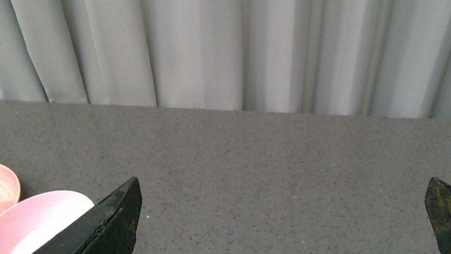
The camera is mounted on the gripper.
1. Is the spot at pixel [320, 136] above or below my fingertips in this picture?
Above.
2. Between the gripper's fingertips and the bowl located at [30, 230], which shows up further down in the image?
The bowl located at [30, 230].
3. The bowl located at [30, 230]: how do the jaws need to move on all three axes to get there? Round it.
Left by 28 cm, down by 27 cm and forward by 21 cm.
